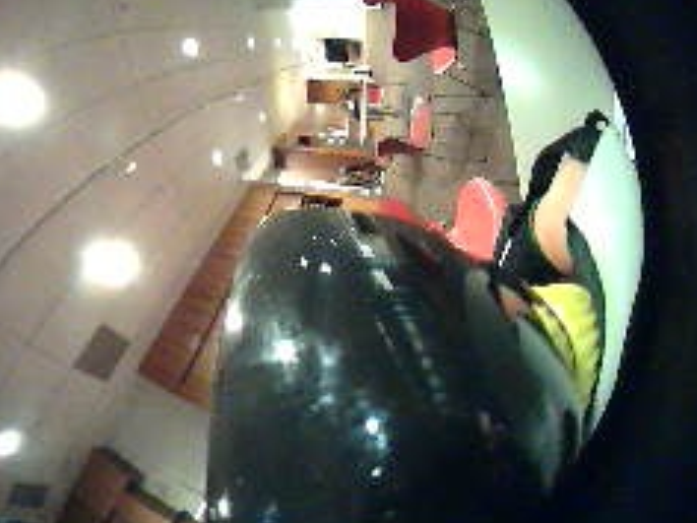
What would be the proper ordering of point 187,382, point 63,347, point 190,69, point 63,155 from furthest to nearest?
point 187,382, point 190,69, point 63,347, point 63,155

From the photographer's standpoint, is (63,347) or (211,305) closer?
(63,347)

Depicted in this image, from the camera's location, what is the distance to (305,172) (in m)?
4.865

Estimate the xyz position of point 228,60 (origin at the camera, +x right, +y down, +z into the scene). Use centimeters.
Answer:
(-151.7, -313.9, 236.8)

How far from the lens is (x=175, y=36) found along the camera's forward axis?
1.244 m

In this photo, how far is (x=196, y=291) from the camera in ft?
9.557

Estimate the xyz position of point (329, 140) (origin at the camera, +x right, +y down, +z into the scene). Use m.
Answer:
(-0.273, -2.698, 4.818)

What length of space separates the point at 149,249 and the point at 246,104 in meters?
3.199

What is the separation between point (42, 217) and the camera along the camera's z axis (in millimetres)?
579

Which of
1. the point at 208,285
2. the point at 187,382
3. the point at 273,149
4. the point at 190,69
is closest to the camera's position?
the point at 190,69

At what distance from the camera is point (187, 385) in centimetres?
222.8

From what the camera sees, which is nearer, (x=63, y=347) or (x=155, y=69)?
(x=63, y=347)

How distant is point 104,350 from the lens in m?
1.417

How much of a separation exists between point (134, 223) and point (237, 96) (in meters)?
2.859

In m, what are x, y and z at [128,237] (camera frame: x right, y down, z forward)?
(-2.134, -0.194, 1.545)

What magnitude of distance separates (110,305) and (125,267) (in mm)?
459

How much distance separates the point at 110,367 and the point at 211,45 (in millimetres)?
4486

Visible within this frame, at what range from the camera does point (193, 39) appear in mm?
1516

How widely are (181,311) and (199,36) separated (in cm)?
392.5

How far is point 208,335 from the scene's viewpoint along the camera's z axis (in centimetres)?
263.9

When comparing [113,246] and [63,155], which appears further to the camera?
[113,246]

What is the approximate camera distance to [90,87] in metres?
0.622

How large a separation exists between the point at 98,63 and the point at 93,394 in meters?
3.454
